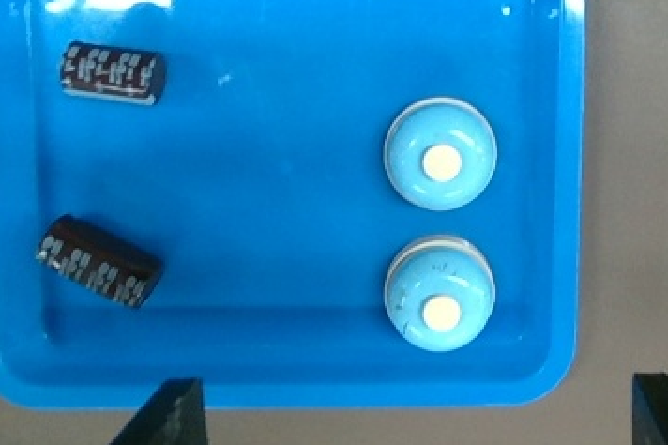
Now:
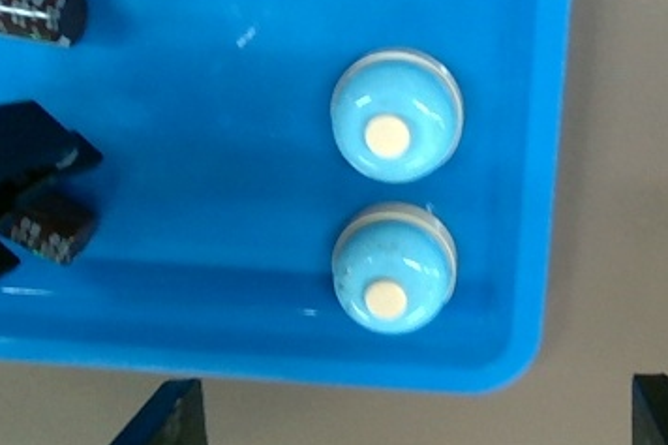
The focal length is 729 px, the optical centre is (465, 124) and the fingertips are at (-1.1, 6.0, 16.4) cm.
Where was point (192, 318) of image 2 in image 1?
[250, 353]
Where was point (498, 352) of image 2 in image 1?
[536, 364]
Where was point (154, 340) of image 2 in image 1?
[211, 377]
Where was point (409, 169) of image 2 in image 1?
[458, 196]
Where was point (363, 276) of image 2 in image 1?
[420, 295]
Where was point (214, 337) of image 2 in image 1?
[269, 368]
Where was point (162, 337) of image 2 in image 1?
[218, 372]
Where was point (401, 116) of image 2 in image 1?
[452, 145]
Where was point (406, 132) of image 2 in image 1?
[458, 158]
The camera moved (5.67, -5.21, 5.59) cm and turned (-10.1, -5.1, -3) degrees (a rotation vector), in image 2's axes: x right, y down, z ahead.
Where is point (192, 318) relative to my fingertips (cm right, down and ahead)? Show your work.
Same point in image 1: (250, 353)
Lens distortion: small
Without the rotation = (250, 353) rotated by (10.1, 5.1, 3) degrees = (318, 205)
Parallax in x = 318 - 192 = 126 px
Pixels from centre = 318 - 465 = -147 px
Depth = (focal length * move right - pixels from centre * move ahead) / parallax = (729 * 5.67 - (-147) * 5.59) / 126 = (4133.43 - (-821.73)) / 126 = 4955.16 / 126 = 39.3 cm
Right of the camera ~ -14.9 cm
Down from the camera ~ 10.5 cm
From the fingertips = (right, down, depth) - fingertips = (-14.9, 10.5, 39.3) - (-1.1, 6.0, 16.4) = (-13.8, 4.5, 22.9) cm
Would the fingertips close on that exact spot? no
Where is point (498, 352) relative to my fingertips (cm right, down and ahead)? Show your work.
Same point in image 1: (536, 364)
Lens distortion: small
Without the rotation = (536, 364) rotated by (10.1, 5.1, 3) degrees = (589, 235)
Parallax in y = 235 - 352 = -117 px
Pixels from centre = 235 - 124 = 111 px
Depth = (focal length * move down - pixels from centre * move ahead) / parallax = (729 * (-5.21) - 111 * 5.59) / (-117) = (-3798.09 - 620.49) / (-117) = -4418.58 / (-117) = 37.8 cm
Right of the camera = (x - centre x) * depth / focal length = (498 - 465) * 37.8 / 729 = 1.7 cm
Down from the camera = (y - centre y) * depth / focal length = (352 - 124) * 37.8 / 729 = 11.8 cm
From the fingertips = (right, down, depth) - fingertips = (1.7, 11.8, 37.8) - (-1.1, 6.0, 16.4) = (2.8, 5.8, 21.4) cm
Would the fingertips close on that exact spot? no
